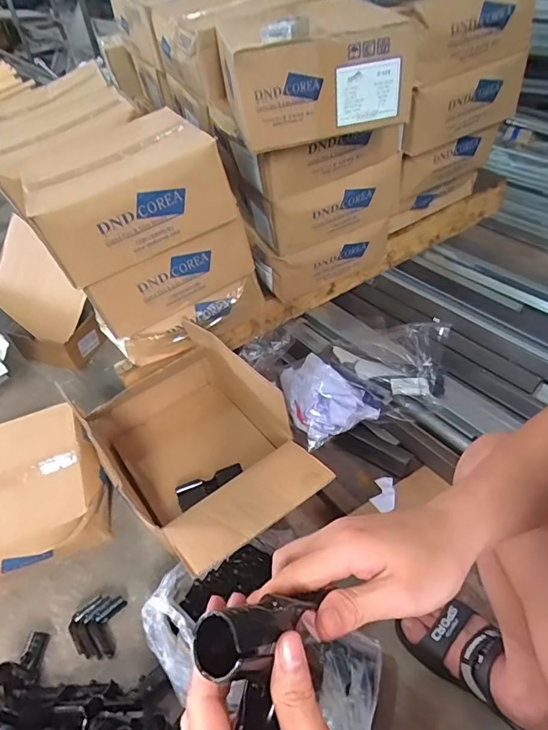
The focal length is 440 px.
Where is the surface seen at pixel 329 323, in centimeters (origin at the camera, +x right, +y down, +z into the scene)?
(13.8, -10.2, 110.4)

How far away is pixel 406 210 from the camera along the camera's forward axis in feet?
3.71

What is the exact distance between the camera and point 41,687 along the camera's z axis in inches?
27.04

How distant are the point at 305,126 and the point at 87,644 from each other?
89.7cm

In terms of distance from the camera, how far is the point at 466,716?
2.052ft

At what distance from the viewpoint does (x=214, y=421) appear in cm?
95.5

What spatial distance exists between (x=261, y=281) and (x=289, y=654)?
86.1cm

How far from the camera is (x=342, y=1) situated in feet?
2.41

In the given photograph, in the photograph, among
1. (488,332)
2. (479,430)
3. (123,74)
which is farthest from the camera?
(123,74)

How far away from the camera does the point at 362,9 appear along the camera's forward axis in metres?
0.71

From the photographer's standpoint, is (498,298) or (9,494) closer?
(9,494)

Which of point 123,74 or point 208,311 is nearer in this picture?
point 208,311

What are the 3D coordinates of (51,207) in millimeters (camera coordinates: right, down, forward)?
(-322, -228, 642)

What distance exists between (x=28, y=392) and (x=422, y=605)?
1.15 metres

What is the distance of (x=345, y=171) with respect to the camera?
0.87 m

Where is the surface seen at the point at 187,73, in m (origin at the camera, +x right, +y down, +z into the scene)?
(-0.180, -0.611, 0.931)

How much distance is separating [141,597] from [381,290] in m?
0.88

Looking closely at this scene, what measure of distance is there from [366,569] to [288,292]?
807mm

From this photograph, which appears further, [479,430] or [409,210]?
[409,210]

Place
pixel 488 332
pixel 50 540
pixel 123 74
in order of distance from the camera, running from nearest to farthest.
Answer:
pixel 50 540, pixel 488 332, pixel 123 74

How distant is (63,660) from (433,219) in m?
1.27

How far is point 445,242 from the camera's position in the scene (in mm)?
1252

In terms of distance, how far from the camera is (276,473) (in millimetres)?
753
